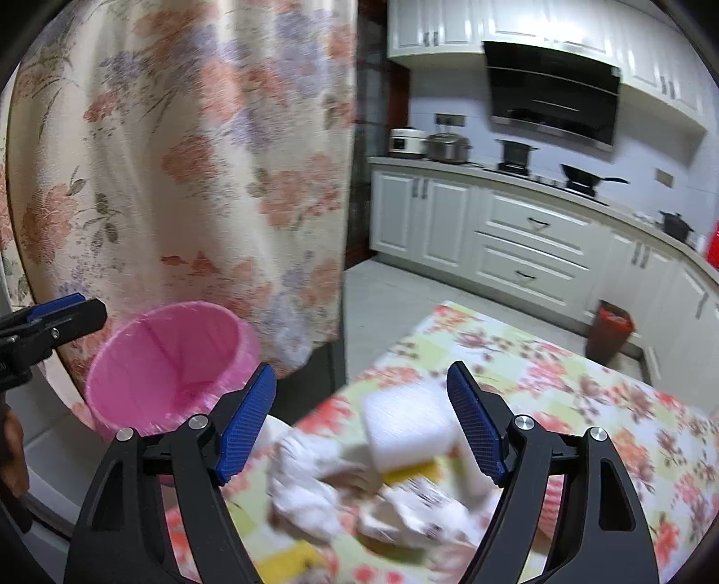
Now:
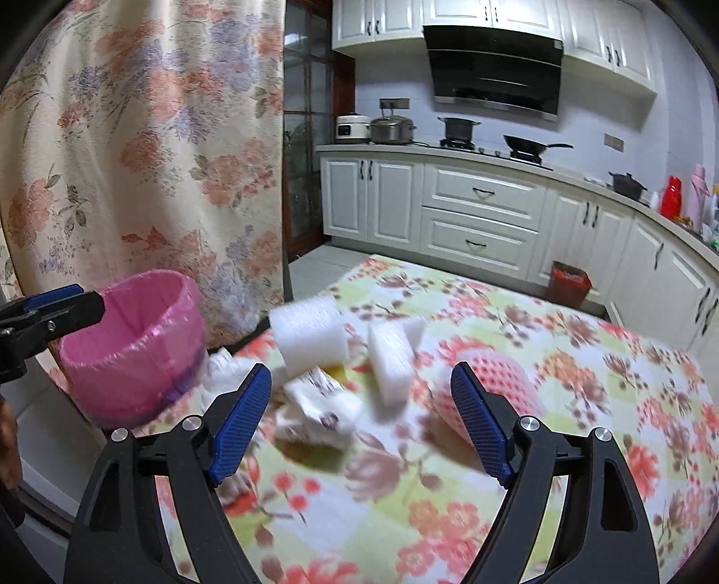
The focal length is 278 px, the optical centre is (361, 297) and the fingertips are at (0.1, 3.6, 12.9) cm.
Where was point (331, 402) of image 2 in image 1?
[436, 513]
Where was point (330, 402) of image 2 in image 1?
[435, 513]
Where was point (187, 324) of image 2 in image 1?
[243, 374]
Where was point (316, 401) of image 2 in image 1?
[419, 512]
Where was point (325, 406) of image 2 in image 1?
[429, 517]
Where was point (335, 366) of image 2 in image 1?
[429, 461]
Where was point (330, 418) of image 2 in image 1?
[434, 530]
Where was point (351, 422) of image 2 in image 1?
[451, 530]
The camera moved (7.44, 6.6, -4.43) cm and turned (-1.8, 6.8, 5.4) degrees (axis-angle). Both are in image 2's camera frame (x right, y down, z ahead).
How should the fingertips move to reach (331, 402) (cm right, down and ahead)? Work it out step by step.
Match in image 1: (436, 513)
Lens distortion: too large to triangulate
Estimated depth ≈ 20.7 cm
Right of the camera ≈ -2.3 cm
Down from the camera ≈ 8.3 cm
Offset = (right, down, depth) - fingertips = (-2.3, 8.3, 20.7) - (0.1, 3.6, 12.9) = (-2.4, 4.7, 7.8) cm
Would closing now pinch that exact spot? no
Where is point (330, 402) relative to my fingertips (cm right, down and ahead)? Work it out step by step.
Match in image 1: (435, 513)
Lens distortion: too large to triangulate
Estimated depth ≈ 20.7 cm
Right of the camera ≈ -2.4 cm
Down from the camera ≈ 8.3 cm
Offset = (right, down, depth) - fingertips = (-2.4, 8.3, 20.7) - (0.1, 3.6, 12.9) = (-2.5, 4.7, 7.8) cm
Would closing now pinch that exact spot? no
